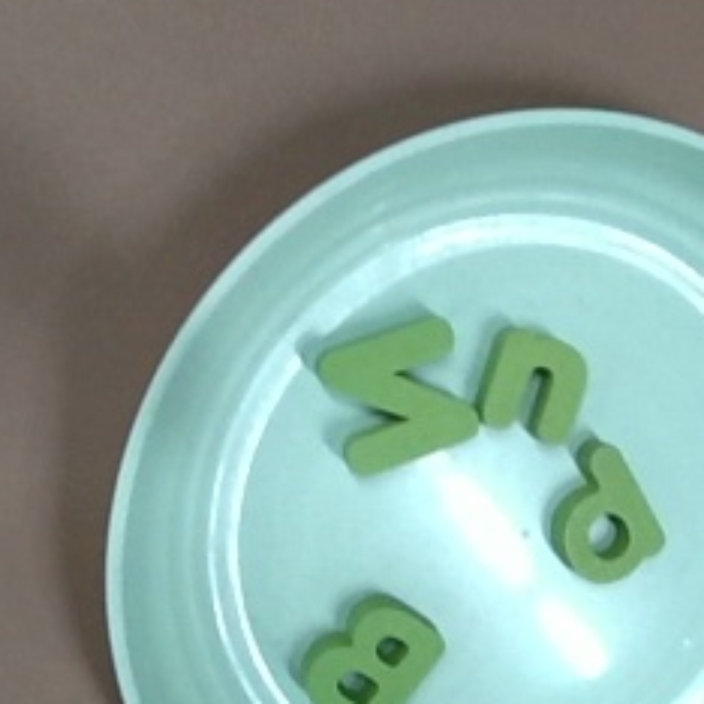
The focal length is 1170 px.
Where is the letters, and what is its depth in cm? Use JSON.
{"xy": [377, 669], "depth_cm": 27.2}
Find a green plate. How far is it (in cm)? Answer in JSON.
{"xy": [163, 573], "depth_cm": 24.9}
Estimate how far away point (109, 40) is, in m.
0.242
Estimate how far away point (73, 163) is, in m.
0.245
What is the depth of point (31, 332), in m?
0.248
